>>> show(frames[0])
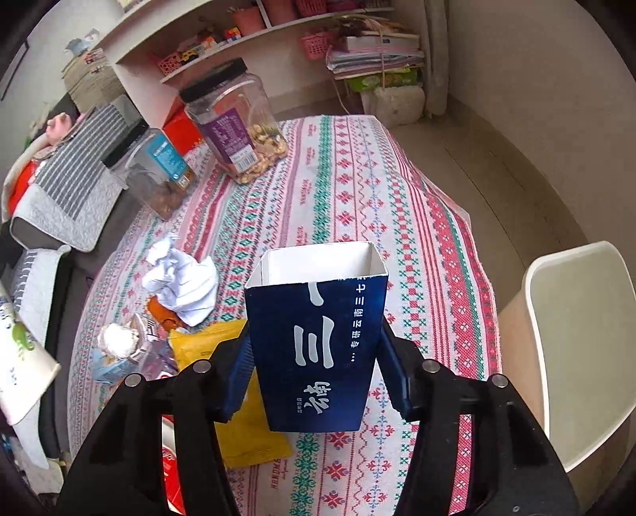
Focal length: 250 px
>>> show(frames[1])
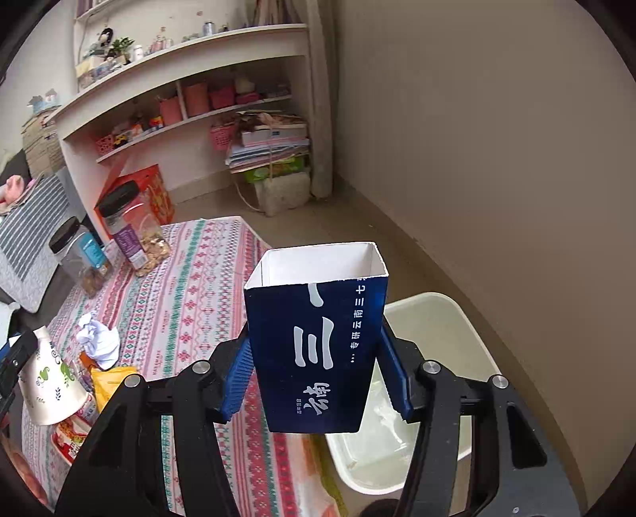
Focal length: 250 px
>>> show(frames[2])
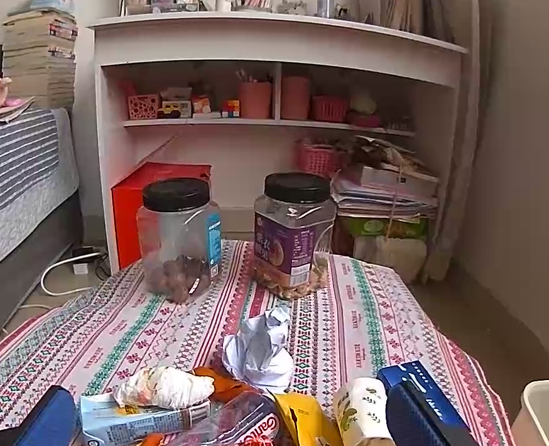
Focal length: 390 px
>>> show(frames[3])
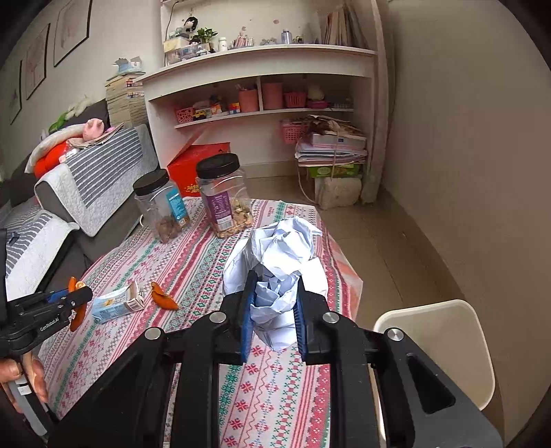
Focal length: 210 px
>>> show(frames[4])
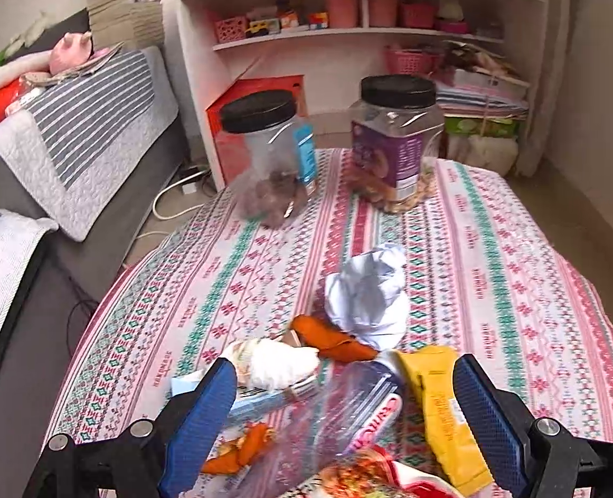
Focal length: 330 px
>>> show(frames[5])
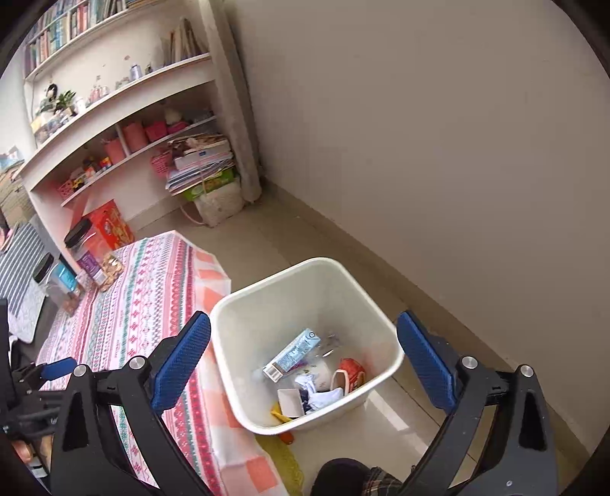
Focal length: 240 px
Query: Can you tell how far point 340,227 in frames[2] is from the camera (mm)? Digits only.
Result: 1189
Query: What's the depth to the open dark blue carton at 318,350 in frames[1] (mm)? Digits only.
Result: 96
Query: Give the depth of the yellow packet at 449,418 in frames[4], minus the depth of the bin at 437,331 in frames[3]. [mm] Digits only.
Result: -100
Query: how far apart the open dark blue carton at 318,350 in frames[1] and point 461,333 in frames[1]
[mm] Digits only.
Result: 289
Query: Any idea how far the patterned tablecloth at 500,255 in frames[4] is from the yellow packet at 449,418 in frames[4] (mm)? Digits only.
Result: 217
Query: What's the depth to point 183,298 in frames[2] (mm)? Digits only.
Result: 536
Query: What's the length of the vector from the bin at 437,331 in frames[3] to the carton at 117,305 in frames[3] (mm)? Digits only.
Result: 619
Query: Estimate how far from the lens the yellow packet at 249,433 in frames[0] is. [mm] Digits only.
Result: 155
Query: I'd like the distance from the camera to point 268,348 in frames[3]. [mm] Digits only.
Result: 265
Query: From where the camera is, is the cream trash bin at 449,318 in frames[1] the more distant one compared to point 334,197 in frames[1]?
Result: no
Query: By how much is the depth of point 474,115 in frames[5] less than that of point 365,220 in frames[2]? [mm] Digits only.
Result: 871
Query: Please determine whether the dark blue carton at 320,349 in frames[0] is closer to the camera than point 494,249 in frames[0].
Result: yes
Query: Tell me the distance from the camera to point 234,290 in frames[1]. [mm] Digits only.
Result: 359
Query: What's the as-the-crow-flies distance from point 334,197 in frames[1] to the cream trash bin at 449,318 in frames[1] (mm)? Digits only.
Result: 814
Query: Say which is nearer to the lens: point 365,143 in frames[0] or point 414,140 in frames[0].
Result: point 365,143 in frames[0]
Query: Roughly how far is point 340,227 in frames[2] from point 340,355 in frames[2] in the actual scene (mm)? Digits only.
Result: 766
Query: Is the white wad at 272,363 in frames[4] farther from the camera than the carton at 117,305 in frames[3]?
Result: no
